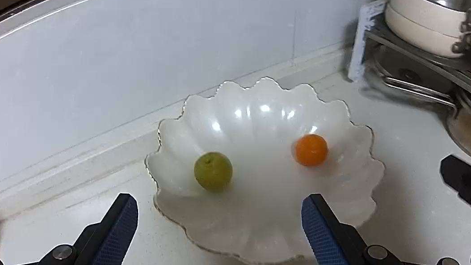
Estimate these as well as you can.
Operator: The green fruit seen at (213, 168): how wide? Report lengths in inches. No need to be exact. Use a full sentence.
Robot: The green fruit seen at (213, 168) has a width of 2 inches.
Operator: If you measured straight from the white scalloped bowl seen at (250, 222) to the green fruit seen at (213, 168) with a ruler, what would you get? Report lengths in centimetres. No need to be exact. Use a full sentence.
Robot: The distance from the white scalloped bowl seen at (250, 222) to the green fruit seen at (213, 168) is 8 centimetres.
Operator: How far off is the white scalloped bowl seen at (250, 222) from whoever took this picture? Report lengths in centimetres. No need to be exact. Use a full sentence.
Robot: The white scalloped bowl seen at (250, 222) sits 31 centimetres from the camera.
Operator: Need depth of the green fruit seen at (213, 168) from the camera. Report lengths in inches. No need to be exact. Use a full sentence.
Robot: Along the camera's viewing axis, the green fruit seen at (213, 168) is 13 inches out.
